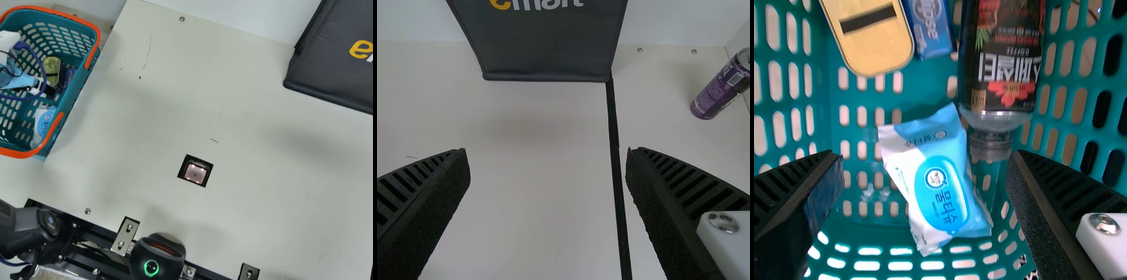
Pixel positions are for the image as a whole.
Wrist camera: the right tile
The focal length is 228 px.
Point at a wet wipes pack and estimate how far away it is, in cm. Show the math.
Position in the image: (944, 201)
Endpoints: (915, 120), (952, 237)
Apparent size = sqrt((952 - 915)**2 + (237 - 120)**2) = 123 px
Physical size ~ 12.1 cm
Depth = focal length * physical size / apparent size = 228 * 12.1 / 123 = 22.4 cm
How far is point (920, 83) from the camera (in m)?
0.233
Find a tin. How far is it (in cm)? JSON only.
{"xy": [880, 49], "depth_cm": 17.5}
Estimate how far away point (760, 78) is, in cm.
14.1
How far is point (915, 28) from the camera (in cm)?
19.8
